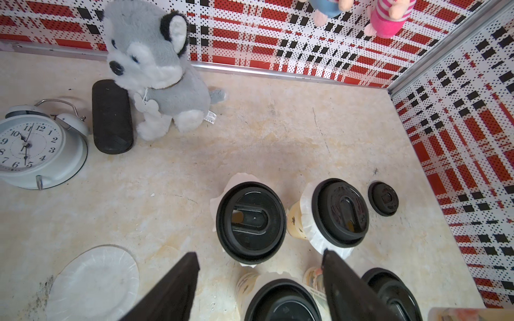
With the camera turned upside down around its lens axis, which side of the black lid located at (x=250, y=216) would the white alarm clock located at (x=45, y=168) be on, right or left? Answer in JSON. Answer: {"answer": "right"}
Suppose a calibration error shifted a marker from the grey plush dog located at (x=145, y=37) to the black lid located at (x=250, y=216). In which direction is the shift, right or left? Answer in JSON. Answer: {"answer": "right"}
After turning the picture upside down, would the grey plush dog located at (x=145, y=37) end up nearer the bottom edge than the black lid located at (x=250, y=216)? Answer in JSON. Answer: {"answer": "yes"}
Working rightmost-first in the camera view, which should be grasped before the other, the white alarm clock located at (x=45, y=168) or the grey plush dog located at (x=145, y=37)? Answer in JSON. Answer: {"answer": "the grey plush dog"}
If a banner gradually covered the image from the bottom up, which of the white alarm clock located at (x=45, y=168) or the grey plush dog located at (x=145, y=37) would be hidden first? Answer in JSON. Answer: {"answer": "the white alarm clock"}
